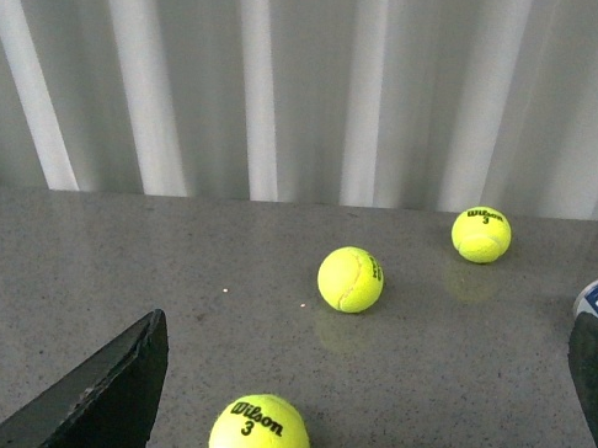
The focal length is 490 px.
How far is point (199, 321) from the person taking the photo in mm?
492

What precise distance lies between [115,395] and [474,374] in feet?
1.39

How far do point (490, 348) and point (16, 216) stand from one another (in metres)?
0.61

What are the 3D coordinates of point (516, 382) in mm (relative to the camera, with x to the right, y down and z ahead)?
(198, 144, 436)

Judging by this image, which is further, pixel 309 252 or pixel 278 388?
pixel 309 252

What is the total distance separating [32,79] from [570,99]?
0.69m

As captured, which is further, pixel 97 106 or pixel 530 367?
pixel 97 106

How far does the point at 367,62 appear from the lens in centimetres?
60.3

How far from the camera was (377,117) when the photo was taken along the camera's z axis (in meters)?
0.63

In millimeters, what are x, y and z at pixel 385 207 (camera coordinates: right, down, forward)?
(127, -24, 716)

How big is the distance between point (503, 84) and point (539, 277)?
0.793 ft

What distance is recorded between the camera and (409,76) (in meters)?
0.61

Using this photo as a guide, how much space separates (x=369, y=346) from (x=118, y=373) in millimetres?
412

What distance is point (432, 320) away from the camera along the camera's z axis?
0.50 metres

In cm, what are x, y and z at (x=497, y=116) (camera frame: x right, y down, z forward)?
(25.5, -13.8, 62.0)

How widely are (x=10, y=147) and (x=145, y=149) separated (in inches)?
8.46

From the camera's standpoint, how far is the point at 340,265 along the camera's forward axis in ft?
1.58

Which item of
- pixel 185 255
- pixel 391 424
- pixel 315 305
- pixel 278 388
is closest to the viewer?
pixel 391 424

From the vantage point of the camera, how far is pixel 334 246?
620mm

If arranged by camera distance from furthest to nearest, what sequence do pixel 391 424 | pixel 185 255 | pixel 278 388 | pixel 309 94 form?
pixel 309 94 → pixel 185 255 → pixel 278 388 → pixel 391 424

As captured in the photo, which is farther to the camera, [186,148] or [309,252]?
[186,148]

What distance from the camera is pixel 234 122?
68.3 cm

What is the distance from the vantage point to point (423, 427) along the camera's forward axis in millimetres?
391
